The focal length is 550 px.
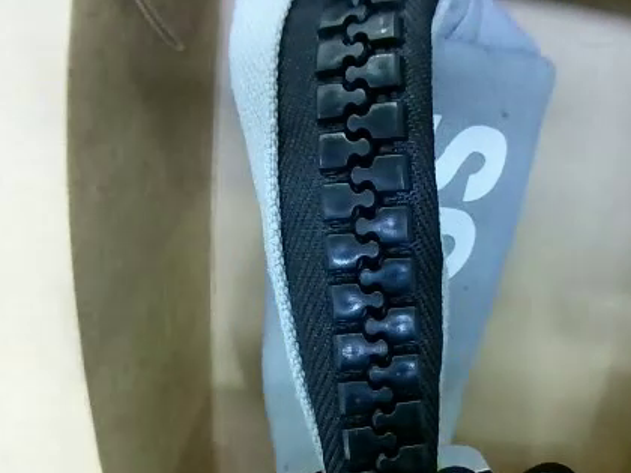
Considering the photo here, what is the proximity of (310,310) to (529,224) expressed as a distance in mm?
127

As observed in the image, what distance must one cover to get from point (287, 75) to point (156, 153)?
9.0 centimetres

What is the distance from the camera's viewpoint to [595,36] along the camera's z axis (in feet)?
0.52

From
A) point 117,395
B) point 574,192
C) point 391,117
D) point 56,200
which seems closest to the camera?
point 391,117

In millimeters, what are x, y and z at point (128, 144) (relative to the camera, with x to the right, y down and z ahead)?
(-49, -25, 138)

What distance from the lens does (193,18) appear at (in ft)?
0.53

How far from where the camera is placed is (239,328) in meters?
0.21

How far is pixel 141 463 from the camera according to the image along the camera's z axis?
0.16m

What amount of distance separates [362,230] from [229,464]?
0.19 metres

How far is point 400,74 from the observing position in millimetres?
70

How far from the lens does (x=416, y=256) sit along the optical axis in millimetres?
73

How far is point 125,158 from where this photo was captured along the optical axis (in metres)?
0.14

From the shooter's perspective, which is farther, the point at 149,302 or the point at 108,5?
the point at 149,302

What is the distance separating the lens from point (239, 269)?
203 millimetres

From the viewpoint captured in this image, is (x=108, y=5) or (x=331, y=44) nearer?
(x=331, y=44)

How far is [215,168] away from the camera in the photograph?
7.66 inches

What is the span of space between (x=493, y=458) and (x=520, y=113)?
6.09 inches

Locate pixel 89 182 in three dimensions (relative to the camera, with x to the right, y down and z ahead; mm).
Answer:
(-54, -13, 122)

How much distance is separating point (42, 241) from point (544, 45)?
16.0 centimetres

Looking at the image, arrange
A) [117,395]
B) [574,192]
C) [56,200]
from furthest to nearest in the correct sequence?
[574,192], [117,395], [56,200]

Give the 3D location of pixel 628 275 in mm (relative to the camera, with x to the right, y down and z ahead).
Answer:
(113, 13, 175)

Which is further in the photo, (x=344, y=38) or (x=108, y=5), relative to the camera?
(x=108, y=5)

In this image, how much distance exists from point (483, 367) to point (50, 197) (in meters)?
0.16
